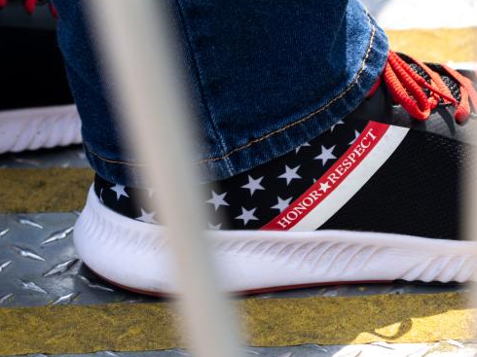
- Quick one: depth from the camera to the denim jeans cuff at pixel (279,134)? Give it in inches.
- 36.4 in
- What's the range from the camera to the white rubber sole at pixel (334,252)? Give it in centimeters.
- 97.3 cm
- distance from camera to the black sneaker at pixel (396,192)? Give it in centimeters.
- 96.5 cm
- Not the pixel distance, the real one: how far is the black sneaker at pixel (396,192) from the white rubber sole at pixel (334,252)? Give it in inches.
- 1.8 in
